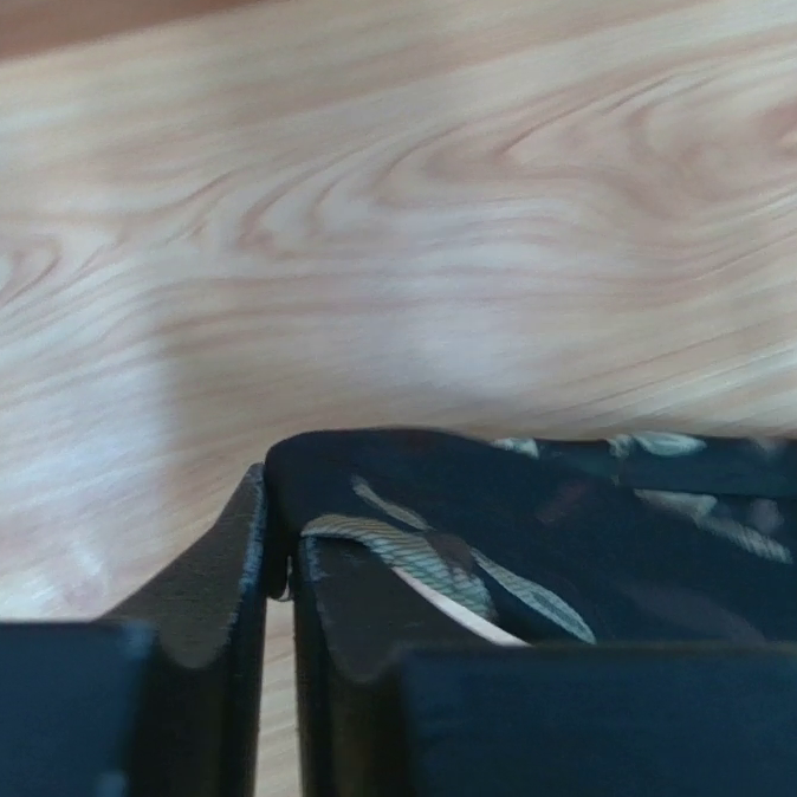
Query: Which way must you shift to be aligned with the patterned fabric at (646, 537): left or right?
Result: Right, I think.
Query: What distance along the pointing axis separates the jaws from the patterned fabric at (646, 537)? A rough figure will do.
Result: 3 cm ahead.
